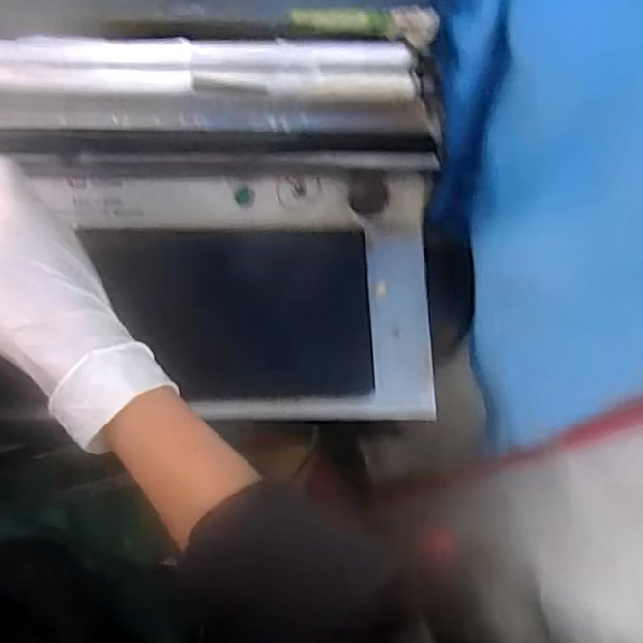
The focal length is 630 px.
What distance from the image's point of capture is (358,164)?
1.479ft

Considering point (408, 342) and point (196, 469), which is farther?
point (408, 342)

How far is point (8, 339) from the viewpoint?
0.797ft

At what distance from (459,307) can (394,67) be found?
9.11 inches

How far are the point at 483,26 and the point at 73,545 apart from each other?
1.583 ft

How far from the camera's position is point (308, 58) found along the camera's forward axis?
465mm

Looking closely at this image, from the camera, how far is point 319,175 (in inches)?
18.46

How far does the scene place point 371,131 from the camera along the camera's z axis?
0.449 meters

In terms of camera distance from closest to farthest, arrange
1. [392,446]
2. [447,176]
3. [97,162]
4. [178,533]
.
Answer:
[178,533]
[97,162]
[447,176]
[392,446]

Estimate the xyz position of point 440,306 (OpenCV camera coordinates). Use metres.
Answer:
(0.106, -0.007, 0.619)

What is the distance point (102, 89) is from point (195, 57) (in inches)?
2.67

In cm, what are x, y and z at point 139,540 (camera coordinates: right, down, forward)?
(-10.8, 13.1, 34.5)

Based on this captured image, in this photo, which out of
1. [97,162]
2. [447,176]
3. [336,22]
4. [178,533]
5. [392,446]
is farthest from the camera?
[392,446]

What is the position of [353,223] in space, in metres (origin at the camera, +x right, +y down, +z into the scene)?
(0.019, -0.067, 0.488)

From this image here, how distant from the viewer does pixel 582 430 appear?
20.18 inches

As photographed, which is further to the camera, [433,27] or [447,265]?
[447,265]

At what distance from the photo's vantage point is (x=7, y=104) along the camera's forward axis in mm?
421

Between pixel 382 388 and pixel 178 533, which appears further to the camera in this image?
pixel 382 388

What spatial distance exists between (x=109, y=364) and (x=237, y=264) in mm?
234

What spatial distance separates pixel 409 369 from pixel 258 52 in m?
0.245

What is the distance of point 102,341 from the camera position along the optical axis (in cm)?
25.1

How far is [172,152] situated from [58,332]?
215 millimetres

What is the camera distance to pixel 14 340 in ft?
0.797
